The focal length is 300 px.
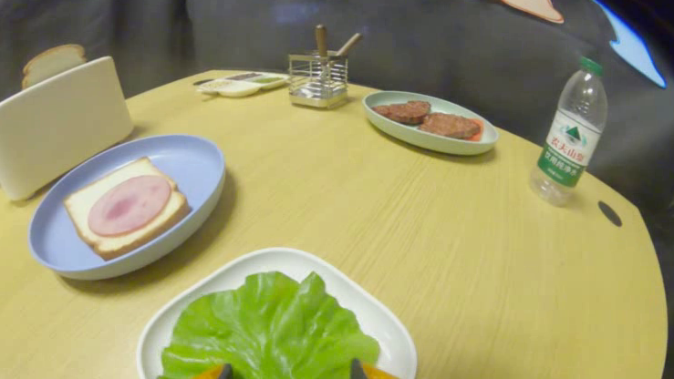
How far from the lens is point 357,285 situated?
190mm

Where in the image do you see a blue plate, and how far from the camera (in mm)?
(194, 158), 298 mm

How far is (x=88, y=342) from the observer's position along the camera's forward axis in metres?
0.131

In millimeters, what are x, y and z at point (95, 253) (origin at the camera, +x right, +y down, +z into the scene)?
(-201, 49, 185)

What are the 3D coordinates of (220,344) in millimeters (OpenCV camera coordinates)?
(-61, 93, 129)

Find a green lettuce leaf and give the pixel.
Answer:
(272,344)

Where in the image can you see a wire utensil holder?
(317, 80)

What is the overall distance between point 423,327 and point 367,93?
0.521 meters

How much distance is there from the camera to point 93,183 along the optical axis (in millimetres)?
238

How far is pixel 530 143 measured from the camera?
46.7 cm

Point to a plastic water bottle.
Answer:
(568, 139)

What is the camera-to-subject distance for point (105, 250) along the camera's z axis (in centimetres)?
17.6

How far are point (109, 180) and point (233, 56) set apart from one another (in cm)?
74.0

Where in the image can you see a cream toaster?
(53, 130)

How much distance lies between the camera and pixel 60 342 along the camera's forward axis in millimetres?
123

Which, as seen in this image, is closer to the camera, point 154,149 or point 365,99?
point 154,149

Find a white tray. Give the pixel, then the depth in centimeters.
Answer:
(386, 326), 16.8 centimeters

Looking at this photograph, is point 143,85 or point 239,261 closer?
point 239,261

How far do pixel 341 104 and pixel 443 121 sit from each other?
0.177 metres

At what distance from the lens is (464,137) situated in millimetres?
403

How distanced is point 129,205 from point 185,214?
5.5 centimetres

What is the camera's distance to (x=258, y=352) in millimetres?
125

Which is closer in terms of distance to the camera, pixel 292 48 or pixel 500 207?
pixel 500 207
